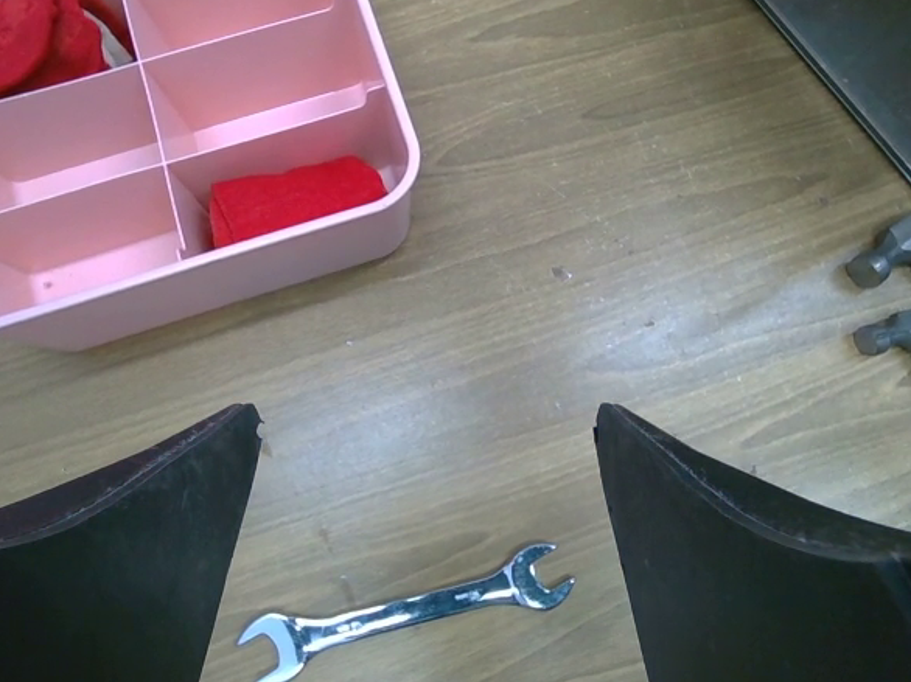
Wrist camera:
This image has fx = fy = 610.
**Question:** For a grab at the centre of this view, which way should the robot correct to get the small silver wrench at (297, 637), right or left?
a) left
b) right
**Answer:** a

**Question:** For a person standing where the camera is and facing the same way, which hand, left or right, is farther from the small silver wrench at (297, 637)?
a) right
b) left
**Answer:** a

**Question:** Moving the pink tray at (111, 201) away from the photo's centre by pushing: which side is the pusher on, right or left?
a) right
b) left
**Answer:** a

